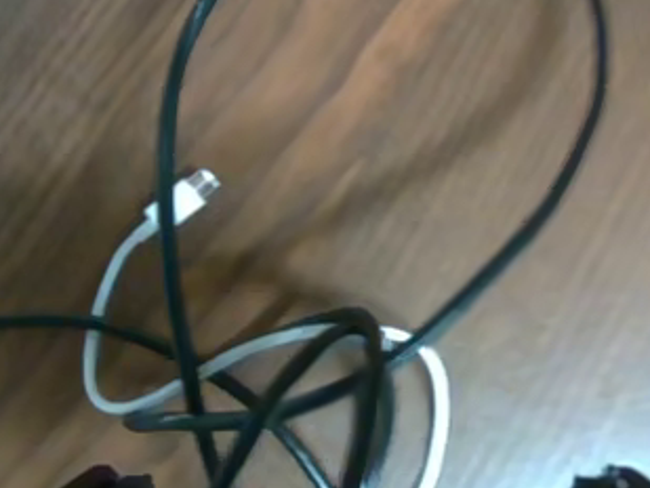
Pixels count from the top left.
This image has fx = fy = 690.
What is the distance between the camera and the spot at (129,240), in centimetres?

22.8 centimetres

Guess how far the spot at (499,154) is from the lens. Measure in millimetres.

228 millimetres

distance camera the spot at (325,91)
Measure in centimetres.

23.4 centimetres

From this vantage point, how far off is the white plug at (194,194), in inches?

9.0 inches

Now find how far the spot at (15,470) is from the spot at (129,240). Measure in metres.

0.080 metres

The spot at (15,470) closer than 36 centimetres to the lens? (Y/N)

Y

